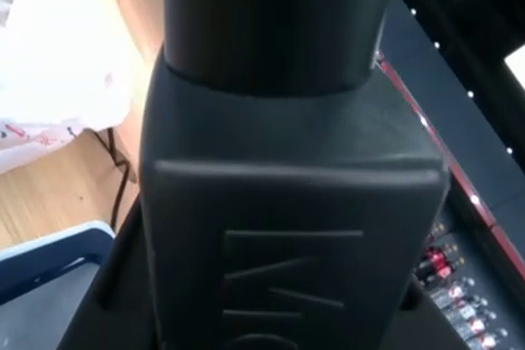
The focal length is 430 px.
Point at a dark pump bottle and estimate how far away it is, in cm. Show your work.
Location: (293, 167)
Edge pixels: (141, 178), (447, 178)
Span in pixels = 447 − 141 = 306 px
Real span ≈ 3.7 cm
Distance from the camera = focal length × real span ÷ span in pixels = 430 × 3.7 ÷ 306 = 5.2 cm
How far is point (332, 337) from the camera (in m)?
0.066
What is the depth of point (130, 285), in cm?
8.4
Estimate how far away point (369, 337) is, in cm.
6.5
